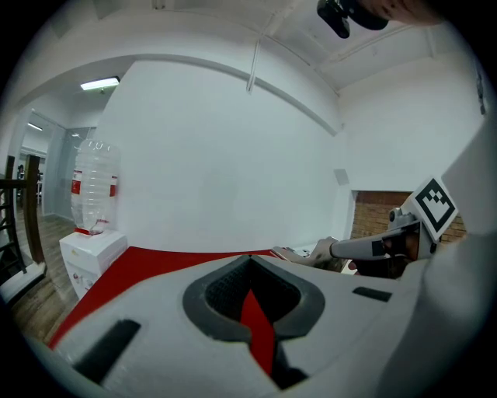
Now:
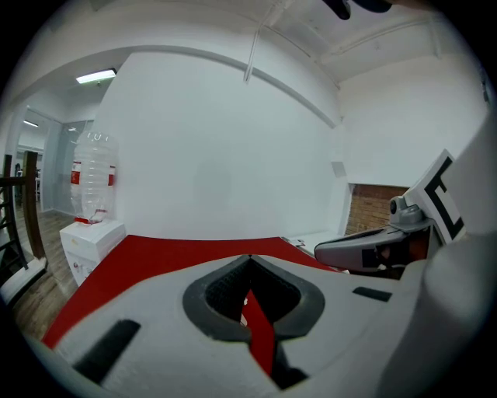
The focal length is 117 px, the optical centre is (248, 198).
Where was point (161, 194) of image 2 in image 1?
[164, 206]
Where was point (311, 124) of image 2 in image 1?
[312, 133]
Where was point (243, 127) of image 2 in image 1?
[246, 137]
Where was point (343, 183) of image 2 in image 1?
[346, 190]
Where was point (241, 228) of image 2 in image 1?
[246, 240]
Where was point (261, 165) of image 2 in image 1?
[265, 175]
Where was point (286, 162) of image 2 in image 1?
[290, 171]
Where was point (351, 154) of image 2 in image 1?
[353, 161]
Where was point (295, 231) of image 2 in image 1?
[300, 241]
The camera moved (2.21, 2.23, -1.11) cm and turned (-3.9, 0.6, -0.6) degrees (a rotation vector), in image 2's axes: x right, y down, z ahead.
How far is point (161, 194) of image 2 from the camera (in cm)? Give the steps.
Same point in image 1: (164, 206)
Lens distortion: too large to triangulate
Depth by eye ≈ 61.3 cm
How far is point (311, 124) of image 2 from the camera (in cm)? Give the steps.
Same point in image 1: (312, 133)
Lens distortion: too large to triangulate
Depth by eye ≈ 106.2 cm
